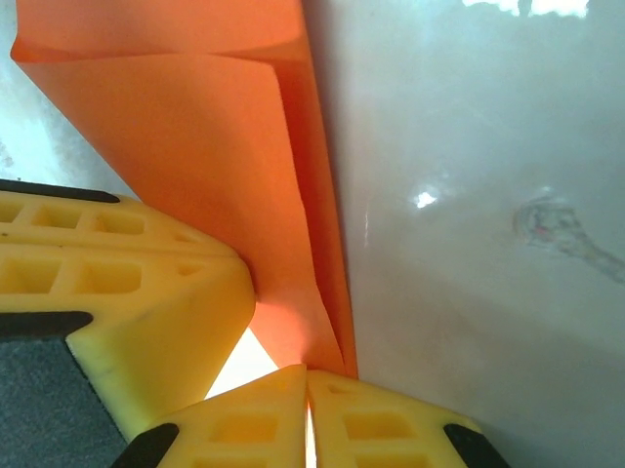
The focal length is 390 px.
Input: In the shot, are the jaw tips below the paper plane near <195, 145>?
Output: yes
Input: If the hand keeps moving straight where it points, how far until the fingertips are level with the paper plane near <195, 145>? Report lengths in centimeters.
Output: 0.8 centimeters
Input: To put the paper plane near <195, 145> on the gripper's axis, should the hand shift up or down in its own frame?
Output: up
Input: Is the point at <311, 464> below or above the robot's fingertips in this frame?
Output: below
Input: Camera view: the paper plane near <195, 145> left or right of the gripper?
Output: left
